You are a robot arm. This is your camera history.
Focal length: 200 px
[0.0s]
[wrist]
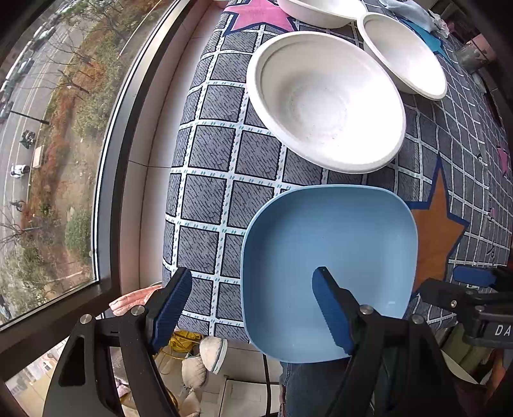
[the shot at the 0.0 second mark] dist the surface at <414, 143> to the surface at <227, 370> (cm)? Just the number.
116.0
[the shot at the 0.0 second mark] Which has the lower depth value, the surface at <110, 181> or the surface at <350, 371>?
surface at <350, 371>
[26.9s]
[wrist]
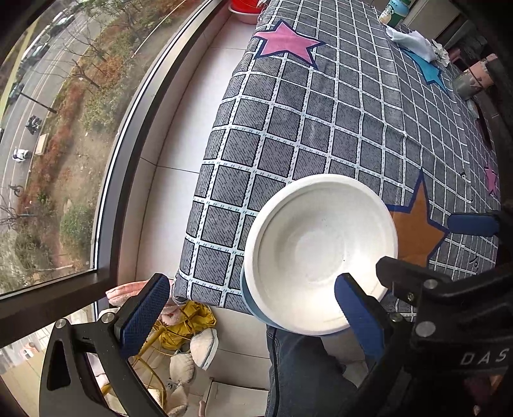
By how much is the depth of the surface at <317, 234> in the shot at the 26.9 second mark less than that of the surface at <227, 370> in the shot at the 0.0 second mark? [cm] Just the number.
62.7
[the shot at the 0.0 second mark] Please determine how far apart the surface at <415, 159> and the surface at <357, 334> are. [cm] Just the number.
19.6
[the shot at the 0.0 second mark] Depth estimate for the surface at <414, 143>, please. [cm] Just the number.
15.3
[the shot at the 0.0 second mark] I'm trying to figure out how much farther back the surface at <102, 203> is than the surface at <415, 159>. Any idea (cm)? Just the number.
36.5
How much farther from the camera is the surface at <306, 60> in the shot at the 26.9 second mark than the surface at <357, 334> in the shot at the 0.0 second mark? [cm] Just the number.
15.2
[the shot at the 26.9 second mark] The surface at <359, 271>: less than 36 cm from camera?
Yes
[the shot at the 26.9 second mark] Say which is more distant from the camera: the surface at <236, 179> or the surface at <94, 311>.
surface at <94, 311>
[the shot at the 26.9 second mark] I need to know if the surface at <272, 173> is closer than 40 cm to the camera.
Yes
